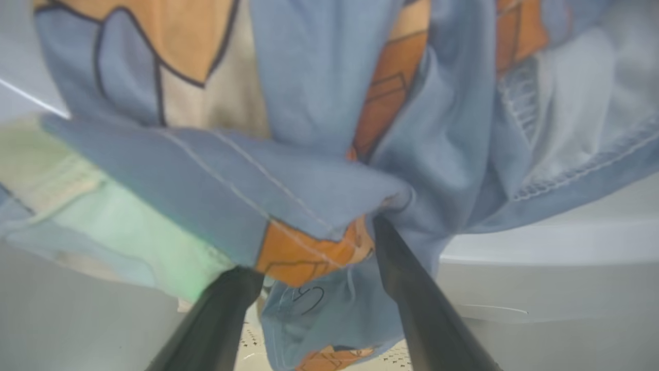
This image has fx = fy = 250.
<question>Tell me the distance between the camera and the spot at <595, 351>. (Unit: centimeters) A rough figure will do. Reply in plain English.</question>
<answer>Looks like 33 cm.</answer>
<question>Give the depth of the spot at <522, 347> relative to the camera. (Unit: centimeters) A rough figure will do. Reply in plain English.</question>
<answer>32 cm from the camera.</answer>
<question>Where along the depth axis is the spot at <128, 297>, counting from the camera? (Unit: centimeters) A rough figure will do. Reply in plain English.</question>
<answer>Estimated at 29 cm.</answer>
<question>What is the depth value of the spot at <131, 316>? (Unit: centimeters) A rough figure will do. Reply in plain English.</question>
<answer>28 cm from the camera.</answer>
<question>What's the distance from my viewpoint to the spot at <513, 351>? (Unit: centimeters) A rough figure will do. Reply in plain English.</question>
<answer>Its depth is about 32 cm.</answer>
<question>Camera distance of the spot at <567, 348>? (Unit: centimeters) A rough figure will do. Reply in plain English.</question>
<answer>Estimated at 33 cm.</answer>
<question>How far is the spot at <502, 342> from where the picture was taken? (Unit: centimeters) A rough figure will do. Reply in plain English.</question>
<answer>The spot at <502, 342> sits about 32 cm away.</answer>
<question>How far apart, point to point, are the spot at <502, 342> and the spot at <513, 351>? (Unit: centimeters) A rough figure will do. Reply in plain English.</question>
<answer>Somewhere around 2 cm.</answer>
